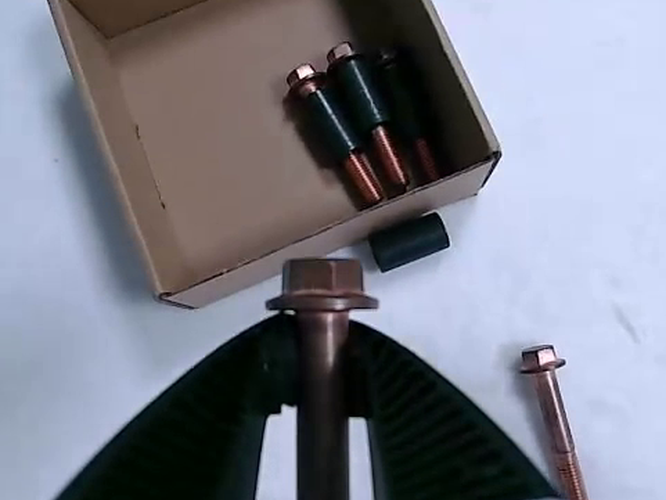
**Question:** So which is further, the point at x=453, y=416 or the point at x=105, y=367? Tell me briefly.
**Answer:** The point at x=105, y=367 is deeper.

**Question:** What's the depth to the point at x=218, y=236? Use inches. Tell me briefly.
**Answer:** Around 12.1 inches.

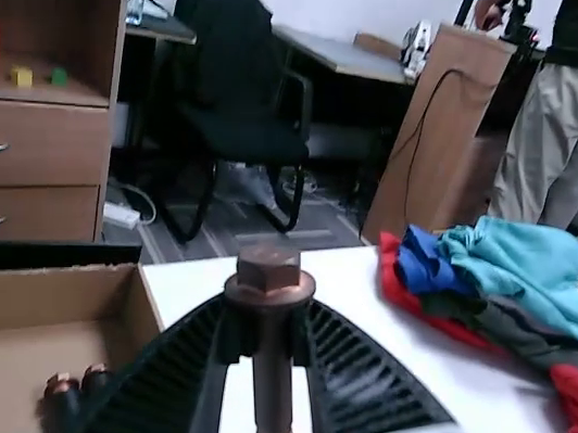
**Question:** So which is further, the point at x=318, y=262 or the point at x=175, y=167? Tell me briefly.
**Answer:** The point at x=175, y=167 is deeper.

**Question:** What's the depth to the point at x=67, y=45? Use inches. Tell me briefly.
**Answer:** Around 55.9 inches.

